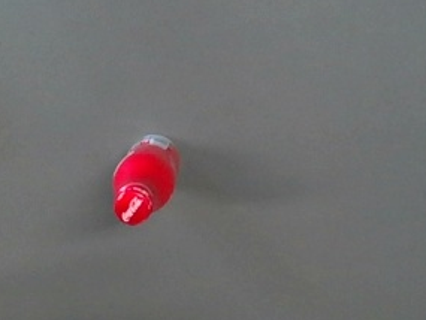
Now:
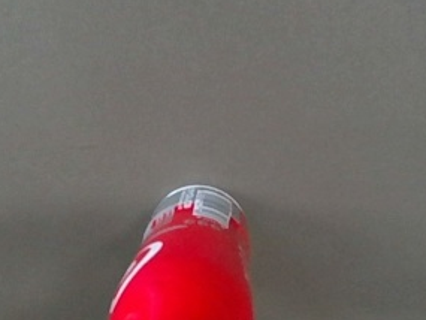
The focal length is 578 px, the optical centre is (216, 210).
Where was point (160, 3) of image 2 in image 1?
[127, 44]
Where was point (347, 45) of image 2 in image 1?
[220, 61]
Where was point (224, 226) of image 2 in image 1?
[164, 148]
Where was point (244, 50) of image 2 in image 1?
[169, 65]
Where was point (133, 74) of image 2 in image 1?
[115, 79]
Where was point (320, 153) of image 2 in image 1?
[211, 115]
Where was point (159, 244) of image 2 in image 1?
[130, 150]
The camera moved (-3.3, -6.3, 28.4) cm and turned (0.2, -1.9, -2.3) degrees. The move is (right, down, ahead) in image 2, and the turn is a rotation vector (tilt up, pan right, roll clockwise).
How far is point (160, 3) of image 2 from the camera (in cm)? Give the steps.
In image 1: (127, 44)
Lens distortion: small
Without the rotation = (127, 44) rotated by (-0.2, 1.9, 2.3) degrees = (153, 44)
Disparity in y = 44 - 3 = 41 px
Pixels from centre = 44 - 210 = -166 px
Depth = (focal length * move down - pixels from centre * move ahead) / disparity = (578 * (-6.3) - (-166) * 28.4) / 41 = (-3641.4 - (-4714.4)) / 41 = 1073 / 41 = 26.2 cm
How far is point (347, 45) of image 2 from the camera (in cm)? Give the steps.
In image 1: (220, 61)
Lens distortion: small
Without the rotation = (220, 61) rotated by (-0.2, 1.9, 2.3) degrees = (245, 64)
Disparity in x = 245 - 347 = -102 px
Pixels from centre = 245 - 216 = 29 px
Depth = (focal length * move right - pixels from centre * move ahead) / disparity = (578 * (-3.3) - 29 * 28.4) / (-102) = (-1907.4 - 823.6) / (-102) = -2731 / (-102) = 26.8 cm
